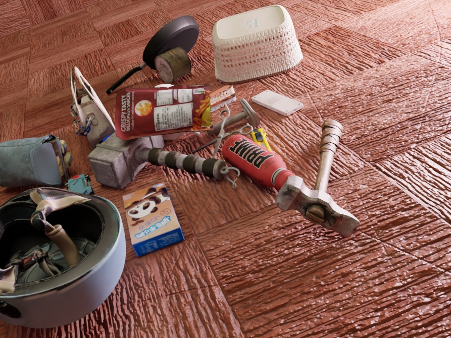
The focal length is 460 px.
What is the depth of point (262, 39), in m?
1.198
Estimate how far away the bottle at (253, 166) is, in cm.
85.8
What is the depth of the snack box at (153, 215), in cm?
84.2
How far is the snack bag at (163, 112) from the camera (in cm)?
98.6
